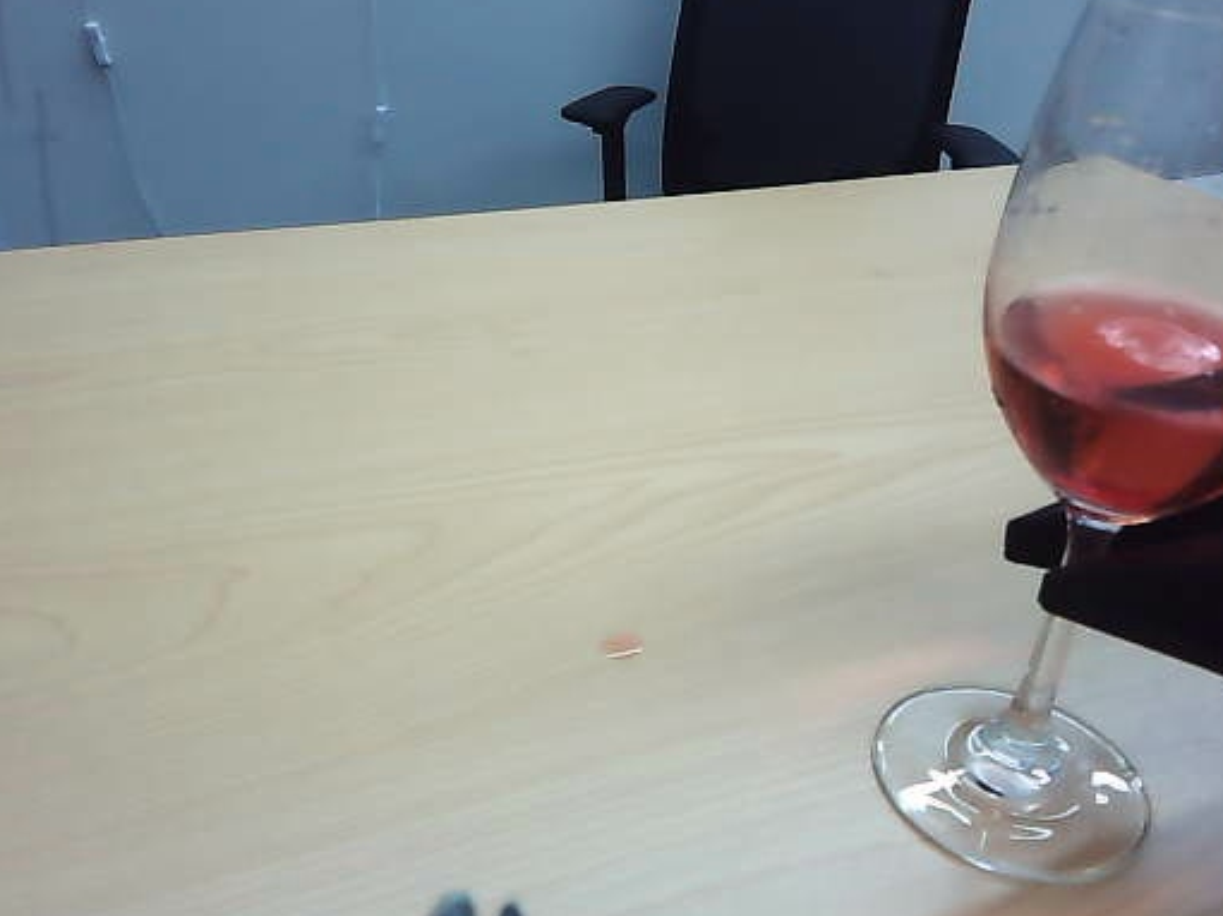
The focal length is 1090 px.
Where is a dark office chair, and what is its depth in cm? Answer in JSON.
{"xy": [821, 51], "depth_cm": 175.3}
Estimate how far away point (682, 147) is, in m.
1.900
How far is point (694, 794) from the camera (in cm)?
29.8
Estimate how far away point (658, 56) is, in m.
2.002
